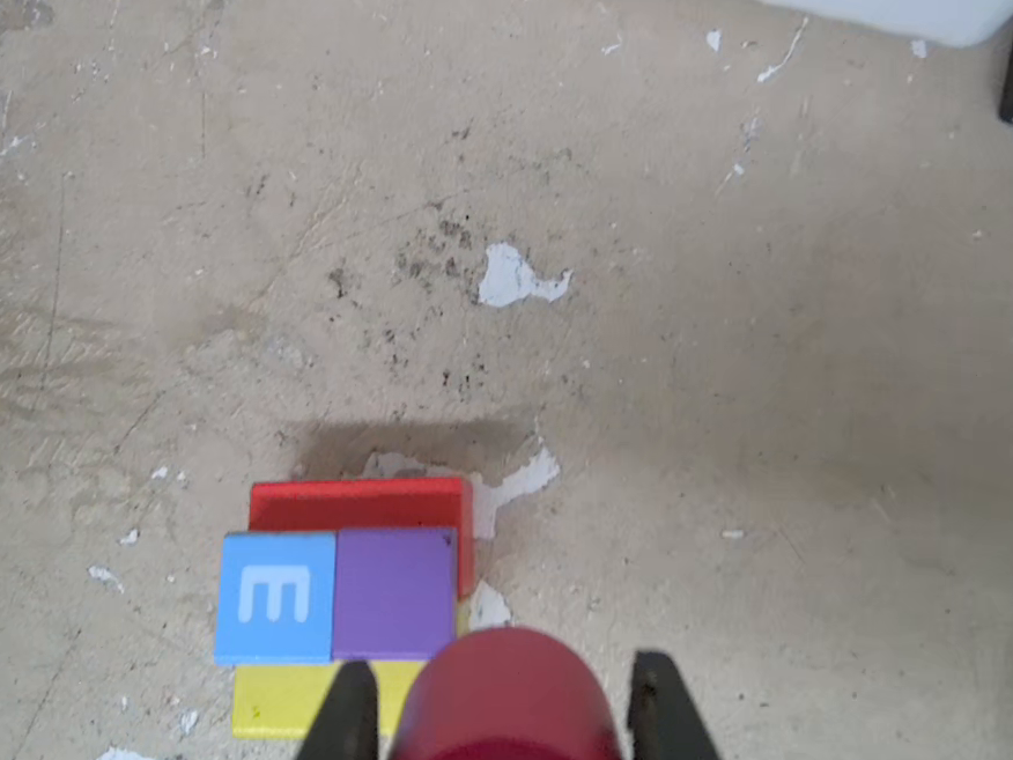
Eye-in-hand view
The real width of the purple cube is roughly 3.0 centimetres.
